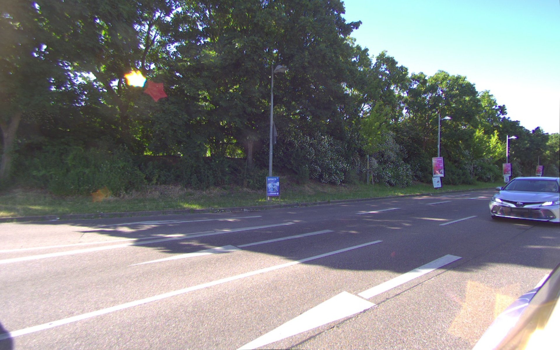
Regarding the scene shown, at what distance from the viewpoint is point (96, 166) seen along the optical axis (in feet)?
41.8

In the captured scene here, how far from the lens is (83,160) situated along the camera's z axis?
1262cm

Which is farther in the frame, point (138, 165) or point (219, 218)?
point (138, 165)

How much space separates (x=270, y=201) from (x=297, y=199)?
5.00ft

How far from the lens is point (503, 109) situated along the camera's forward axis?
48309 mm

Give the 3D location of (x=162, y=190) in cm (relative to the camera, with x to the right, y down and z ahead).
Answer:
(-527, 83, 1339)

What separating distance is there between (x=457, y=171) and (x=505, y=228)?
90.6ft

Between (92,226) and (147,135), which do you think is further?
(147,135)

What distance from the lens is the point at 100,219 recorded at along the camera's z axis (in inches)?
358

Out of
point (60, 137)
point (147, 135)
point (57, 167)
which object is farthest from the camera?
point (147, 135)

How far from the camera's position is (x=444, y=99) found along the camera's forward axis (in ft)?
96.1

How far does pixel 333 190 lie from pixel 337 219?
994cm

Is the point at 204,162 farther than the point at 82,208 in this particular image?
Yes

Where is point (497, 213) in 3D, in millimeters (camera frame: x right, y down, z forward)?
(7238, 1312, 9461)

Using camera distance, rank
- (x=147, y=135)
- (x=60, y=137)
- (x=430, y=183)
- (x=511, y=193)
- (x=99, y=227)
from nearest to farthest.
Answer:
(x=99, y=227), (x=511, y=193), (x=60, y=137), (x=147, y=135), (x=430, y=183)

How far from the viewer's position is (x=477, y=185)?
29720 millimetres

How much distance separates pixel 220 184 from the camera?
15.3m

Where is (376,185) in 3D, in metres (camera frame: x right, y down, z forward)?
(7.93, 1.05, 22.90)

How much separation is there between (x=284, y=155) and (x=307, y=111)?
5.26 meters

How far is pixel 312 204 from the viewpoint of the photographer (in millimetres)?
13934

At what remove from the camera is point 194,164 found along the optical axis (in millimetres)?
14860

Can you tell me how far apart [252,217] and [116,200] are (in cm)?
591

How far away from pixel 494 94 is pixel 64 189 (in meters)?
59.7
